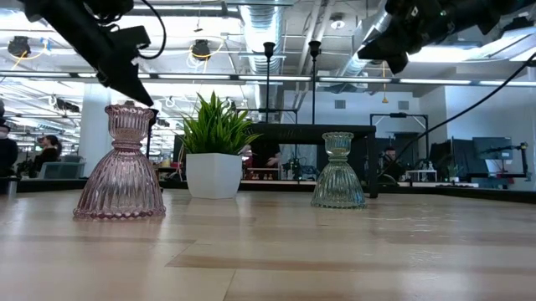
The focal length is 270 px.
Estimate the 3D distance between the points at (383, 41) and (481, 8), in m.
0.150
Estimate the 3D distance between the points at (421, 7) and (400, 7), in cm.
10.6
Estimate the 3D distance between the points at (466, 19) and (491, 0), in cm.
5.9
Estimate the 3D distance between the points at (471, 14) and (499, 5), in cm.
5.4
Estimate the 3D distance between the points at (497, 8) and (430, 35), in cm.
12.1
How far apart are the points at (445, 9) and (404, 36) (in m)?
0.080
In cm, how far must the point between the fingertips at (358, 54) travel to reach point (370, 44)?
2.5
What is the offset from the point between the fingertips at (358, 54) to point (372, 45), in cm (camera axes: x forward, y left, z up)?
-1.4, -2.0, 1.1
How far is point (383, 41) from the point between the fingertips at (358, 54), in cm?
4.5
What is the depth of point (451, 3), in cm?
43.5
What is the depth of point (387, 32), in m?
0.456
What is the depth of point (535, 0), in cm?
43.7
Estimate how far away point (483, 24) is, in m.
0.449
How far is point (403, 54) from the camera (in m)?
0.503
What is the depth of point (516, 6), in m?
0.438
